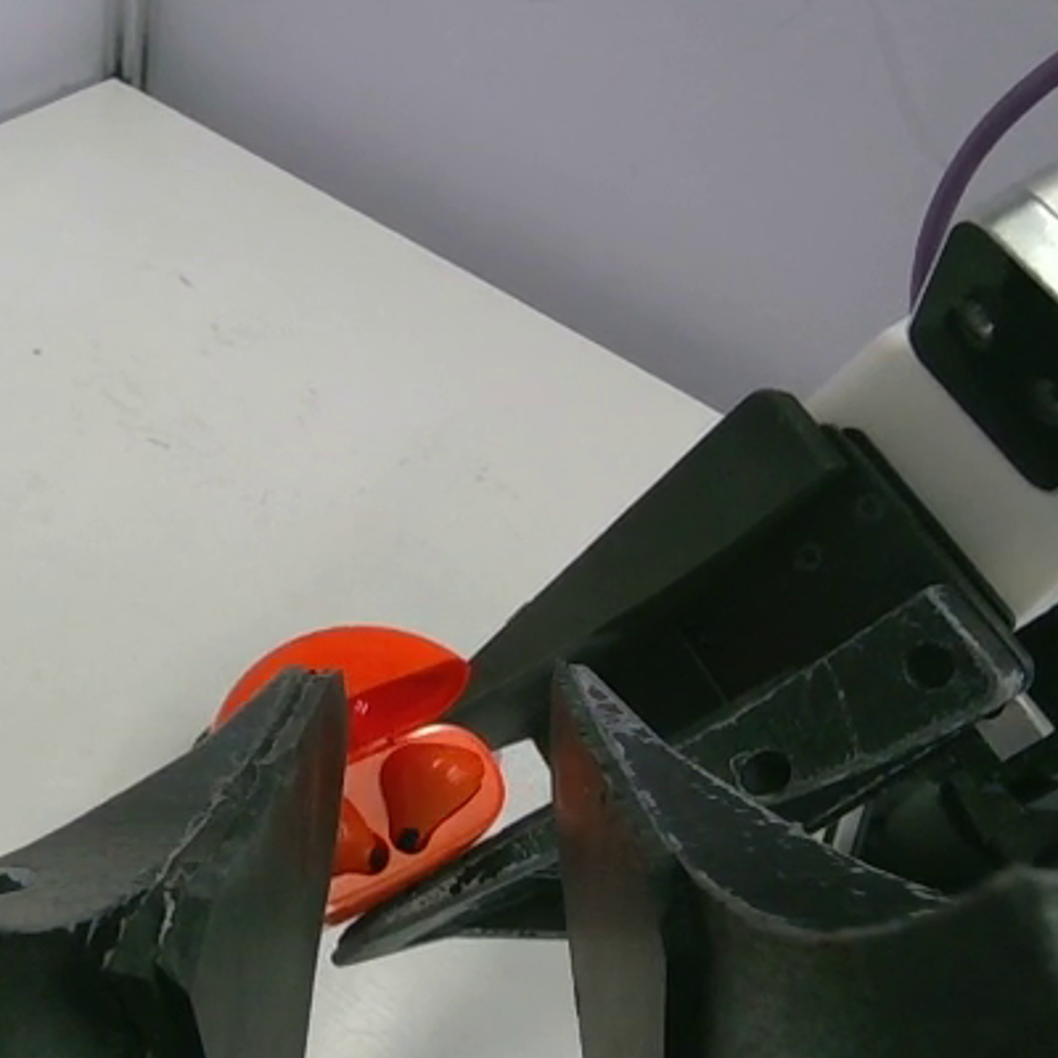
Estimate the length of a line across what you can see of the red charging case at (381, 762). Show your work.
Actual span: about 4.3 cm
Opposite edges: (310, 635), (438, 864)
Span in pixels = sqrt((438 - 310)^2 + (864 - 635)^2) = 262 px
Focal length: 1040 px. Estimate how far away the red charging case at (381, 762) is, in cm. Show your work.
Distance = focal length * actual span / span in pixels = 1040 * 4.3 / 262 = 17.1 cm
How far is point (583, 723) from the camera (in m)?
0.117
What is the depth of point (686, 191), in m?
0.693
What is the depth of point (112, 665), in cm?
48.7
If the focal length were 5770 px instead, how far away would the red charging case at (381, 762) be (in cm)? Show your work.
Distance = focal length * actual span / span in pixels = 5770 * 4.3 / 262 = 94.7 cm
